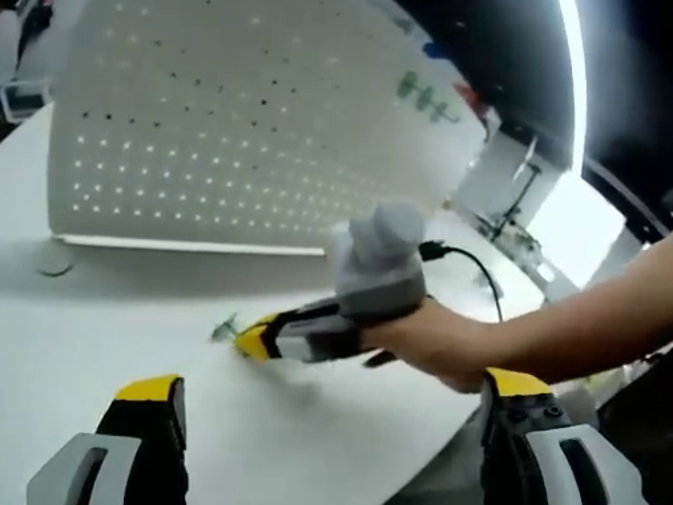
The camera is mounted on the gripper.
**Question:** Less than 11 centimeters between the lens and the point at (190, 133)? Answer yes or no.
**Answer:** No.

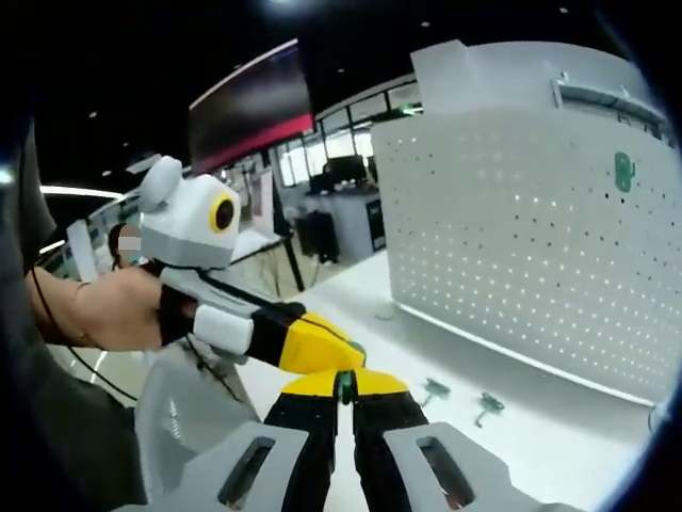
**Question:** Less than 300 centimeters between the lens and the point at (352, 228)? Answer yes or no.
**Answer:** Yes.

